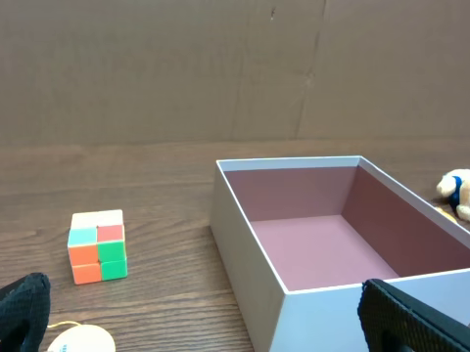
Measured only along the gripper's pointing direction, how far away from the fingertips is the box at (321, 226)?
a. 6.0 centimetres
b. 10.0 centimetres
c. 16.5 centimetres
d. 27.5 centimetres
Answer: d
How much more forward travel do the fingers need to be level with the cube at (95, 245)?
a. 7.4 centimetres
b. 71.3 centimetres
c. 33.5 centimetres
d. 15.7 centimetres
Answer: d
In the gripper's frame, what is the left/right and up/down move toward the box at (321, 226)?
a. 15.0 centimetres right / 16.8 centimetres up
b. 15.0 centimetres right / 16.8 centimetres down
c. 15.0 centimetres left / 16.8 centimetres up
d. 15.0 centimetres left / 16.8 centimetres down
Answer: b
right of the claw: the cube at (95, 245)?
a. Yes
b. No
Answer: b
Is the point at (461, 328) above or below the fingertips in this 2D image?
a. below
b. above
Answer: a
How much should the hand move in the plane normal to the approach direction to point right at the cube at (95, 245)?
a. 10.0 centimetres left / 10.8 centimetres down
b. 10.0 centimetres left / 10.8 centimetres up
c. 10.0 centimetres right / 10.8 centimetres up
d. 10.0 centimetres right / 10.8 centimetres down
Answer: a
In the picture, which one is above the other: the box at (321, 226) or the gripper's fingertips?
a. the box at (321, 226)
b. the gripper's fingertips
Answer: a
